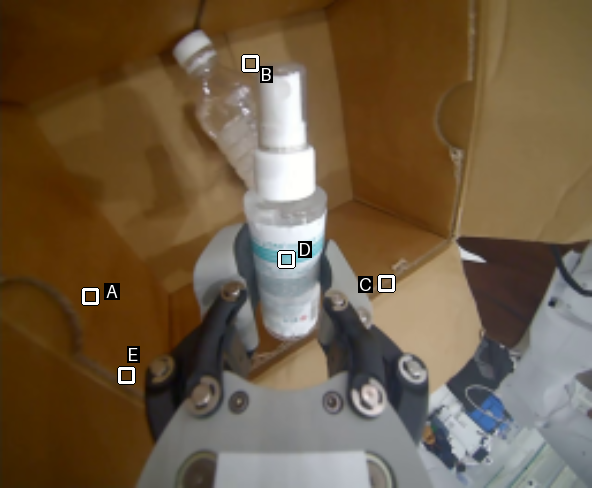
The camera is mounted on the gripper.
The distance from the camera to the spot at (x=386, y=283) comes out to 0.205 meters.
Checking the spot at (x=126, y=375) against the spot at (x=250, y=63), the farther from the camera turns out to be the spot at (x=250, y=63).
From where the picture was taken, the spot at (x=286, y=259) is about 0.109 meters away.
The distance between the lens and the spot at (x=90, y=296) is 0.140 meters.
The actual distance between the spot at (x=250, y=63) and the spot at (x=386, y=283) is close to 0.250 meters.
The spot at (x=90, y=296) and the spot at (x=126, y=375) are 0.057 meters apart.
